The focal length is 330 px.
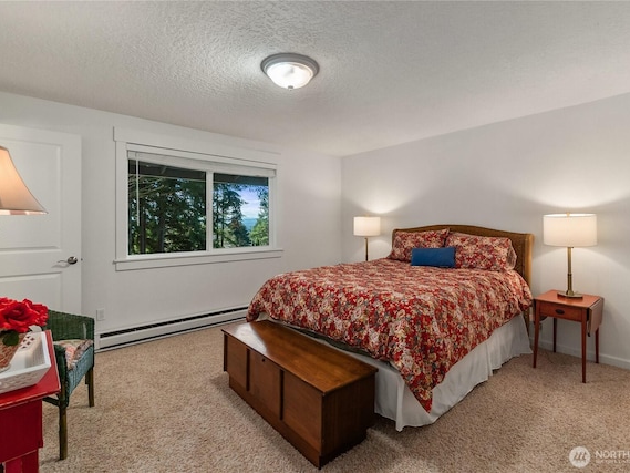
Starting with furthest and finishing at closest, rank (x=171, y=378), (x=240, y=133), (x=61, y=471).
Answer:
(x=240, y=133)
(x=171, y=378)
(x=61, y=471)

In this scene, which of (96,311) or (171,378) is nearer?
(171,378)

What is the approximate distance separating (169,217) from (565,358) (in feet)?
13.8

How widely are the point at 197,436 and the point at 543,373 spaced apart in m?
2.60

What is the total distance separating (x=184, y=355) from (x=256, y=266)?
1.54 meters

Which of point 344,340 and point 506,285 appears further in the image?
point 506,285

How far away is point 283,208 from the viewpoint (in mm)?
4576

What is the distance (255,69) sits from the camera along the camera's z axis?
2.30 m

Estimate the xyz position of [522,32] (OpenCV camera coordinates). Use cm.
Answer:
(118, -116, 187)

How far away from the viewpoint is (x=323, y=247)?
512cm

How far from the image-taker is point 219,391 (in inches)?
93.0

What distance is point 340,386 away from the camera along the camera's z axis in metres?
1.65

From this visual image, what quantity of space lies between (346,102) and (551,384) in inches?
109

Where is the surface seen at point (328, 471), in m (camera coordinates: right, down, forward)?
(0.07, 1.15, 1.61)

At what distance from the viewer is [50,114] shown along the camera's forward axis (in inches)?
115

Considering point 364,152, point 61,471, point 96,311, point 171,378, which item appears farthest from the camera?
point 364,152

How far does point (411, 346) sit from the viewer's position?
5.87 feet

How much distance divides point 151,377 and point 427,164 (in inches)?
146

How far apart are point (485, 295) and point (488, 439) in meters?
1.02

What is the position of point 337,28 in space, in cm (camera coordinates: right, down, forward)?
(12, -116, 183)

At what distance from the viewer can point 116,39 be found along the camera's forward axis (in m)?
1.95

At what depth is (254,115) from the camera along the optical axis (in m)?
3.27

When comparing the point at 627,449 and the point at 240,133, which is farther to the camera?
the point at 240,133
